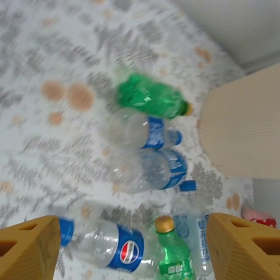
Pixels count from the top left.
Measured from the fingertips, the gold-capped green bottle at x=172, y=256 is twelve inches away.
The Pepsi bottle at x=113, y=248 is positioned to the gripper's left.
The remaining forward travel before the fingers are even with the Pepsi bottle at x=113, y=248 is five inches.
Looking through the wrist camera, the vertical separation between the gripper's forward line and the Pepsi bottle at x=113, y=248 is six inches down.
